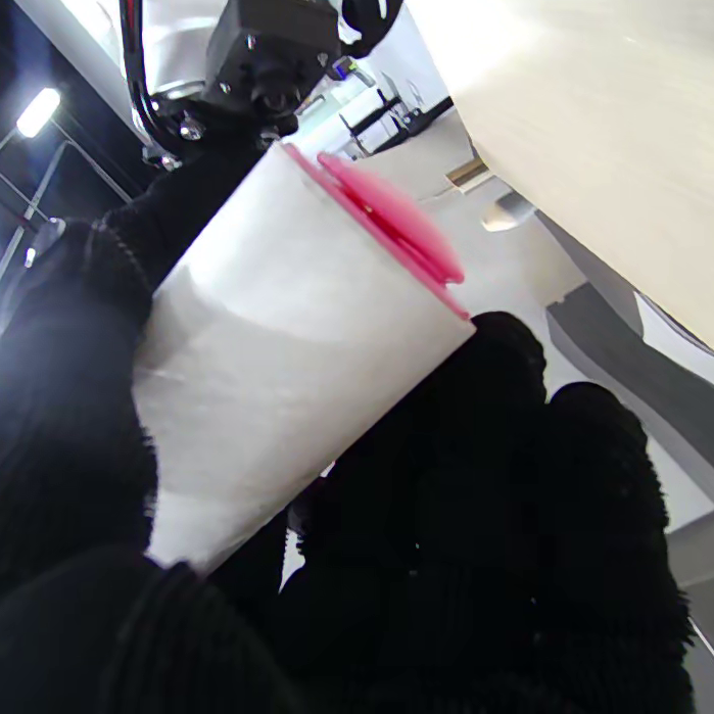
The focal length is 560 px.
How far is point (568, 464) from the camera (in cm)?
9.5
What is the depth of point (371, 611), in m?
0.099
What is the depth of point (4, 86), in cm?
494.4
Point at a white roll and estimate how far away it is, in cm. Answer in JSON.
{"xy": [297, 329], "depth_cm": 8.4}
